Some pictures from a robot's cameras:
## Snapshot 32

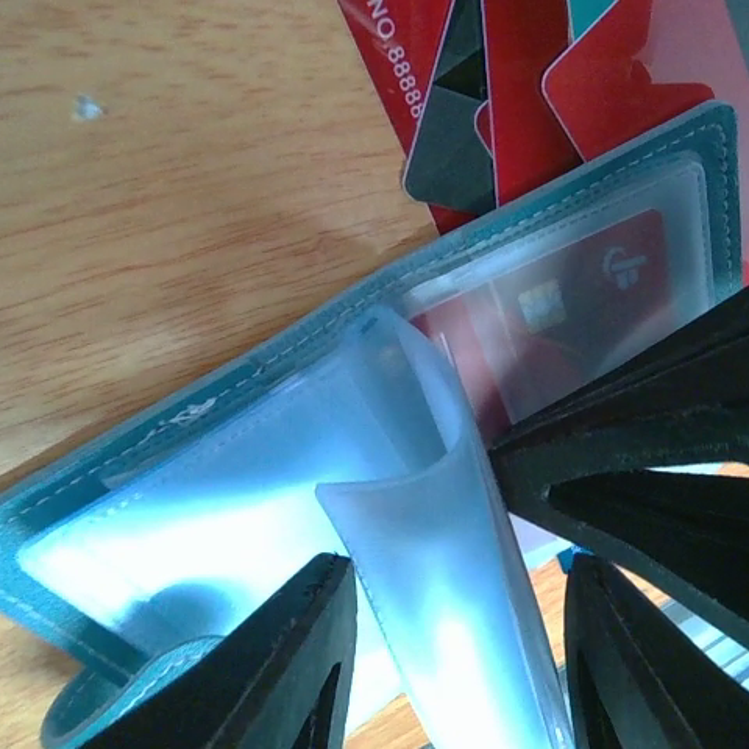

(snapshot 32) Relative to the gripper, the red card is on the right.
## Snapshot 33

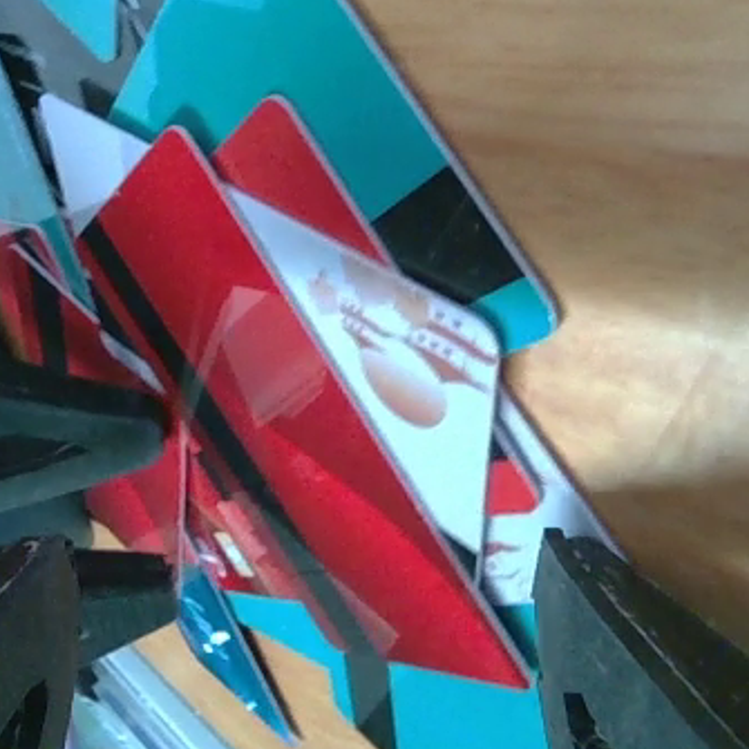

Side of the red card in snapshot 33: left.
